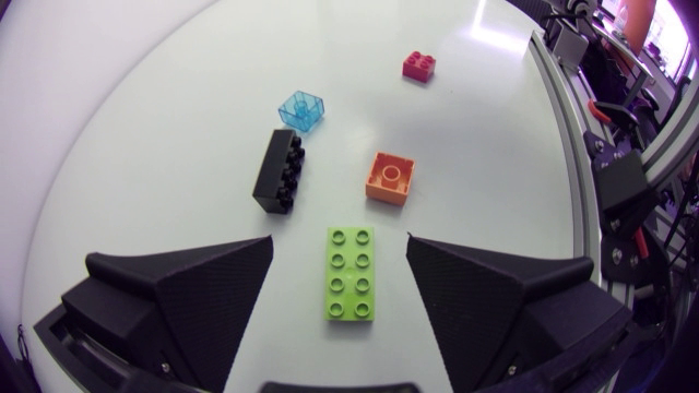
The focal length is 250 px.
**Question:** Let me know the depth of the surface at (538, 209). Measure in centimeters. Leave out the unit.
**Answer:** 17.2

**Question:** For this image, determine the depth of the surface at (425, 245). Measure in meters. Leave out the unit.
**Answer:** 0.093

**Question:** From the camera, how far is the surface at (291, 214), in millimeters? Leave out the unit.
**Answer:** 195

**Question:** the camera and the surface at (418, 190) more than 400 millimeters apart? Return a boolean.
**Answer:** False

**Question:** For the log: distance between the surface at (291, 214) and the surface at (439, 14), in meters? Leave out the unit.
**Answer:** 0.450

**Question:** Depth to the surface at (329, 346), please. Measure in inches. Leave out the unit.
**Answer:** 5.6

